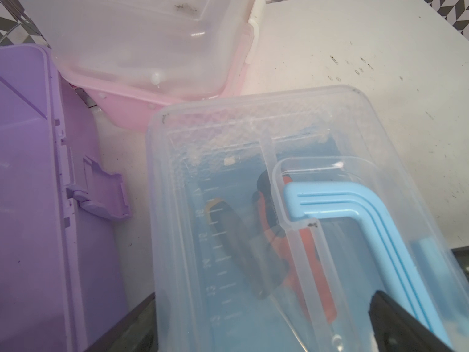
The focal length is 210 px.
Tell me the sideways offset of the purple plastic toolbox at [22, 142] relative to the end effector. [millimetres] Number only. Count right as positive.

-263

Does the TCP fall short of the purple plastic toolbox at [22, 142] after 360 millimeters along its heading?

no

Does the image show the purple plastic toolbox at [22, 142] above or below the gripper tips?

above

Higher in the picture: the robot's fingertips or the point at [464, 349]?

the robot's fingertips

